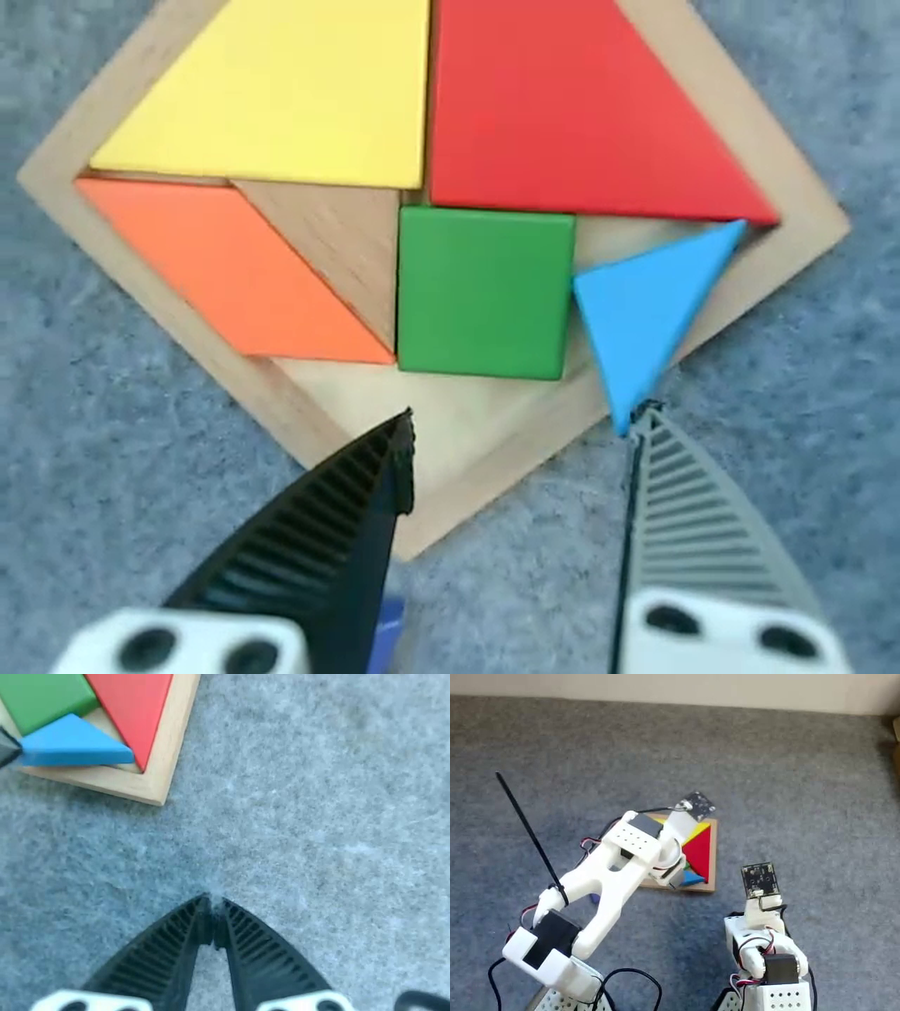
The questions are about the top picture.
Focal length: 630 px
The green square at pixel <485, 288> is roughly 4 centimeters across.
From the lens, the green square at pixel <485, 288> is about 13 centimeters away.
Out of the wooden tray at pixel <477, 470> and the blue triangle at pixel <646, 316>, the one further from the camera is the wooden tray.
